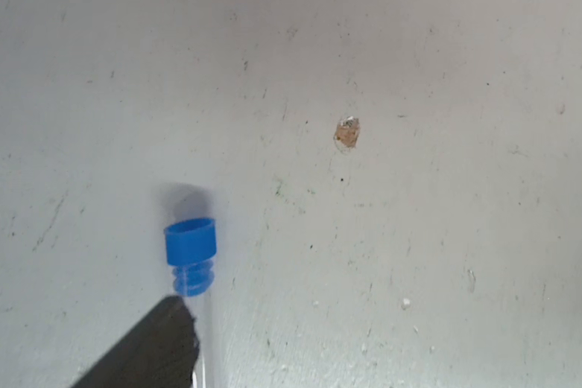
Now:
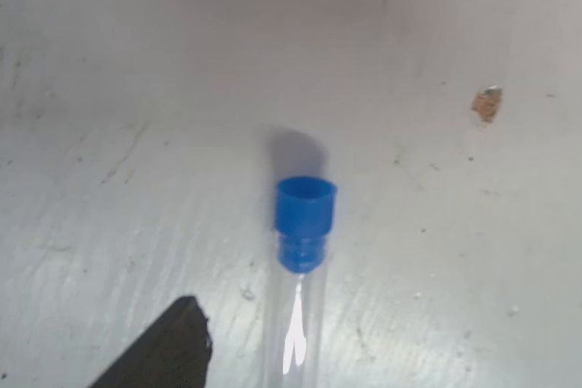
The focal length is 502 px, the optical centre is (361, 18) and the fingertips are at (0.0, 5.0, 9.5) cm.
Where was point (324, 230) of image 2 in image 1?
[207, 255]
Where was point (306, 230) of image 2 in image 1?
[189, 257]
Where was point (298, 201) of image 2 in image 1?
[179, 235]
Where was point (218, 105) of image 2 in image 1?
[118, 172]
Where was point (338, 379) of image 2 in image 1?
[256, 387]
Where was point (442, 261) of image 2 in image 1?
[332, 270]
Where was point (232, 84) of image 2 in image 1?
[128, 153]
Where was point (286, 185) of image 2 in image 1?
[177, 226]
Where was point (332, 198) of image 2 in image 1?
[212, 228]
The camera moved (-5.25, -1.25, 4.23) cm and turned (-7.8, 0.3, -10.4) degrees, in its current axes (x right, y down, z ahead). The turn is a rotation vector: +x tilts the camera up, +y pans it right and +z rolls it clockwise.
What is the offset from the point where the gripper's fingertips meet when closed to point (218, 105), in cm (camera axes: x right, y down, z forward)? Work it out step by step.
Match in image 1: (118, 172)
Lens distortion: small
Corrected for the turn = (118, 172) rotated by (7.8, -0.3, 10.4) degrees = (104, 56)
Shift in x = 104 - 218 = -114 px
Pixels from centre = 104 - 361 = -257 px
Depth = (focal length * move right - pixels from centre * move ahead) / shift = (502 * (-5.25) - (-257) * 4.23) / (-114) = (-2635.5 - (-1087.11)) / (-114) = -1548.39 / (-114) = 13.6 cm
Right of the camera ≈ -3.9 cm
Down from the camera ≈ 2.2 cm
From the fingertips = (right, down, depth) - fingertips = (-3.9, 2.2, 13.6) - (0.0, 5.0, 9.5) = (-3.9, -2.8, 4.1) cm
Between the fingers? no
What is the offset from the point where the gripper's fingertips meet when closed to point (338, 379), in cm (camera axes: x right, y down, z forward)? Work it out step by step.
Match in image 1: (256, 387)
Lens distortion: small
Corrected for the turn = (256, 387) rotated by (7.8, -0.3, 10.4) degrees = (208, 269)
Shift in x = 208 - 338 = -130 px
Pixels from centre = 208 - 361 = -153 px
Depth = (focal length * move right - pixels from centre * move ahead) / shift = (502 * (-5.25) - (-153) * 4.23) / (-130) = (-2635.5 - (-647.19)) / (-130) = -1988.31 / (-130) = 15.3 cm
Right of the camera ≈ -0.7 cm
Down from the camera ≈ 10.3 cm
From the fingertips = (right, down, depth) - fingertips = (-0.7, 10.3, 15.3) - (0.0, 5.0, 9.5) = (-0.7, 5.3, 5.8) cm
Between the fingers? no
